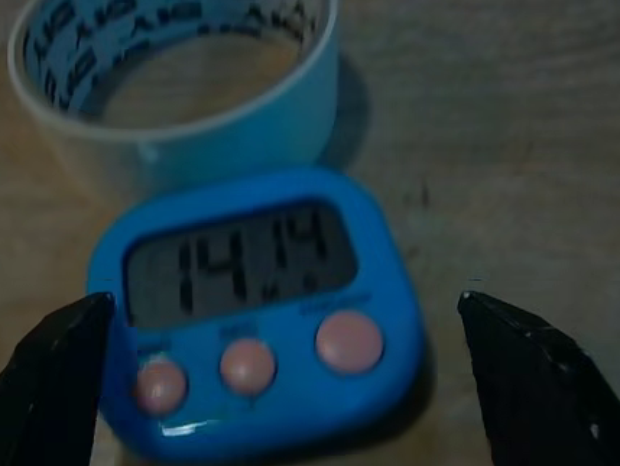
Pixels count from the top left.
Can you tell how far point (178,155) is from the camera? 0.134 m
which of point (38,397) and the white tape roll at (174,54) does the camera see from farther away The white tape roll at (174,54)
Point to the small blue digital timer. (237,267)
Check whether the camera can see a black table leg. No
